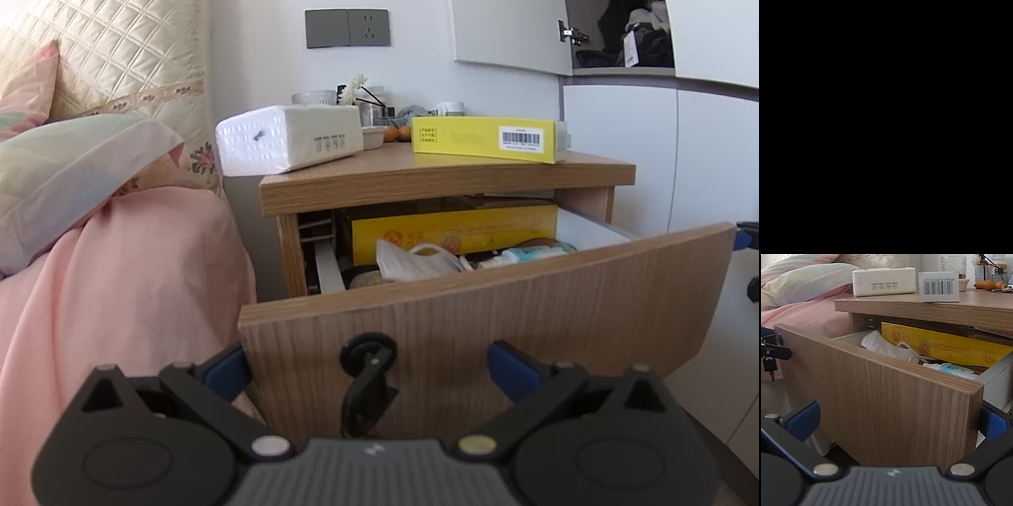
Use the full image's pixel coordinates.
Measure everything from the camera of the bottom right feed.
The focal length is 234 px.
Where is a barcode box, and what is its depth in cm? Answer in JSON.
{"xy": [940, 287], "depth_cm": 28.3}
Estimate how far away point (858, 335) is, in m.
0.474
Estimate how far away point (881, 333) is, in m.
0.460
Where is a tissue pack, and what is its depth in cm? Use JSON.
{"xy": [885, 281], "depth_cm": 48.2}
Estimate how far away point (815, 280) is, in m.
0.607
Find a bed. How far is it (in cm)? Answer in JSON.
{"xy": [781, 300], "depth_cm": 58.8}
